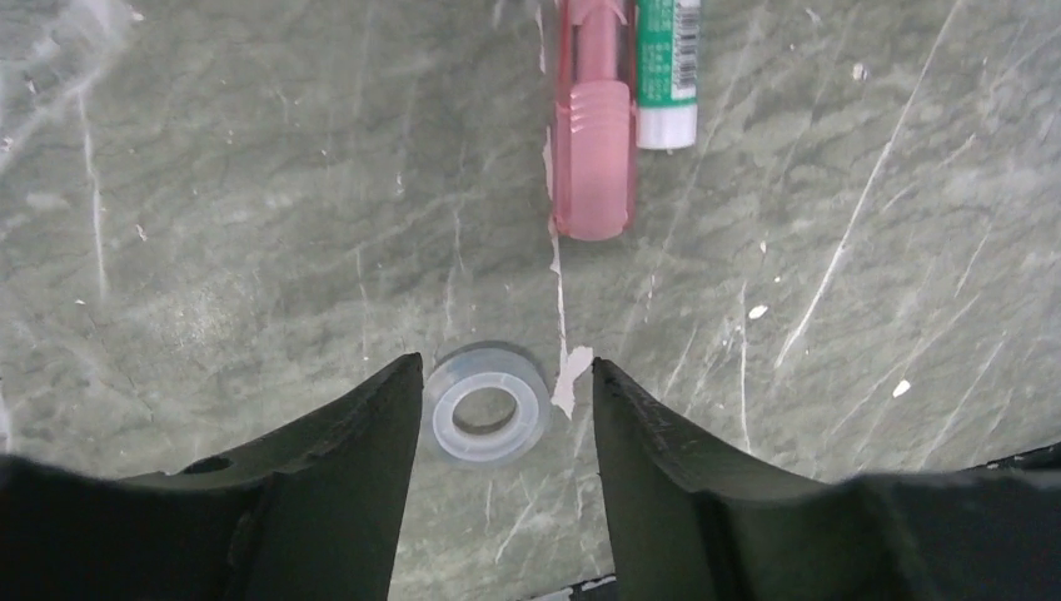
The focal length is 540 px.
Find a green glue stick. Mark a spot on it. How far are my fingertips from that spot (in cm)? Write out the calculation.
Where the fingertips would meet: at (506, 367), depth ≈ 14.9 cm
Green glue stick: at (668, 71), depth ≈ 15.6 cm
Forward = object depth − fingertip depth = 15.6 − 14.9 = 0.7 cm
Right of the fingertips ≈ 4.7 cm
Down from the fingertips ≈ -8.5 cm
Straight-line distance = √(forward² + right² + down²) = √(0.7² + 4.7² + (-8.5)²) = 9.7 cm
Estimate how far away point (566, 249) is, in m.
0.192
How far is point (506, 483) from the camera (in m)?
0.230
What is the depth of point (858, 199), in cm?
21.4
